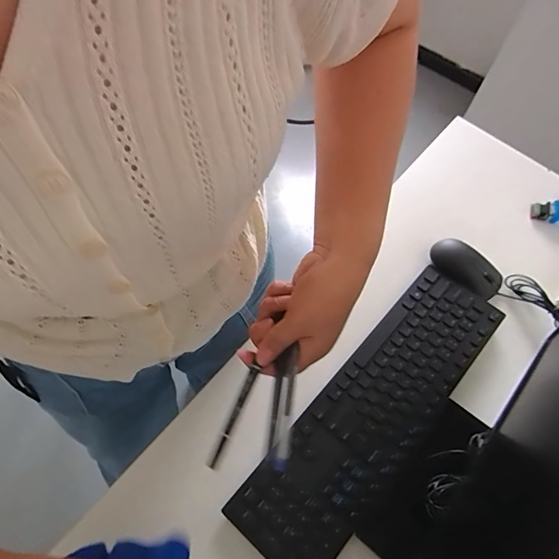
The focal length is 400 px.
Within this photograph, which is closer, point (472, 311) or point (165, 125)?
point (165, 125)

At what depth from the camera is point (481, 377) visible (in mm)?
564

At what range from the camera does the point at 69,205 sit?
189 millimetres

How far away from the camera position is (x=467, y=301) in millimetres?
570

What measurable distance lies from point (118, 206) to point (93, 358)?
21.7 cm

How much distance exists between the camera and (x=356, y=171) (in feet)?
1.111

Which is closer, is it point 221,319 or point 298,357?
point 298,357

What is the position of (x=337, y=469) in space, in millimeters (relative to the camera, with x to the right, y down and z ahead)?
(68, 226, 455)

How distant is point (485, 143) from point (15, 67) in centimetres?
79.3

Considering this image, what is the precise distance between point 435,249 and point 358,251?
0.343m

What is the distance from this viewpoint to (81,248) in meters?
0.205

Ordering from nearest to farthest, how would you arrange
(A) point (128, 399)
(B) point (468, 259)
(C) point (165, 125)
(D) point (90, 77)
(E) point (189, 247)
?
1. (D) point (90, 77)
2. (C) point (165, 125)
3. (E) point (189, 247)
4. (A) point (128, 399)
5. (B) point (468, 259)

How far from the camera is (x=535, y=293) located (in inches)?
23.25

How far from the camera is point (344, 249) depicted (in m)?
0.330

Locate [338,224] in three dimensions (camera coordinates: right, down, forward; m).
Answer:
(0.048, -0.044, 0.335)

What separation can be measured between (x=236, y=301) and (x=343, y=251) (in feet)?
0.459

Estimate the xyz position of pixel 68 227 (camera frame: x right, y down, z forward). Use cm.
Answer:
(-10.4, -2.5, 19.5)

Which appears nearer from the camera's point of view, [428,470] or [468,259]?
[428,470]

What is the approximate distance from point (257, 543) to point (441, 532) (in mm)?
200

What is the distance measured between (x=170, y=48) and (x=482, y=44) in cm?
168.5

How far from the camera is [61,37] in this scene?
0.151 metres

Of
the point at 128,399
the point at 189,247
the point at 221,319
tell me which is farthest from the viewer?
the point at 128,399

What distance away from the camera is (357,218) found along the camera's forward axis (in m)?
0.331
